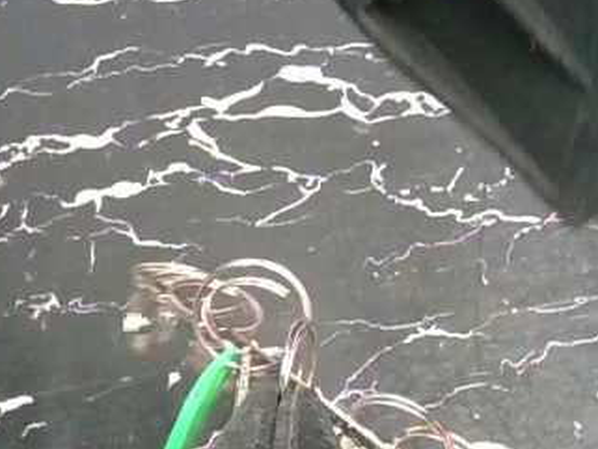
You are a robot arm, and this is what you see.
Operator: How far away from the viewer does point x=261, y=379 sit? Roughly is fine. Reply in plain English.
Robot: In camera coordinates, point x=261, y=379 has a depth of 30 cm.
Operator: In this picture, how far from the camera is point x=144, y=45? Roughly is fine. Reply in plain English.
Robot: Measured from the camera, point x=144, y=45 is 42 cm away.
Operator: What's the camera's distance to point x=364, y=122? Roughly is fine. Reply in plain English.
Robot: The camera sees point x=364, y=122 at a depth of 39 cm.
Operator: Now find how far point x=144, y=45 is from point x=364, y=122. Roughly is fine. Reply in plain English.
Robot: As the crow flies, point x=364, y=122 to point x=144, y=45 is 12 cm.
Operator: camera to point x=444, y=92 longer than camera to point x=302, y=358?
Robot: no
